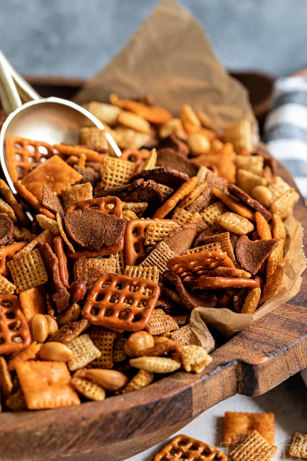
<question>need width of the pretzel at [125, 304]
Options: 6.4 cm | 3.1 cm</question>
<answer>3.1 cm</answer>
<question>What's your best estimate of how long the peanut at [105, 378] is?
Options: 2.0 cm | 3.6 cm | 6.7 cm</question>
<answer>2.0 cm</answer>
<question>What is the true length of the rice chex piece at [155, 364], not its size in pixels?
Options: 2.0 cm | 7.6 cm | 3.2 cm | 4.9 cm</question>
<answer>2.0 cm</answer>
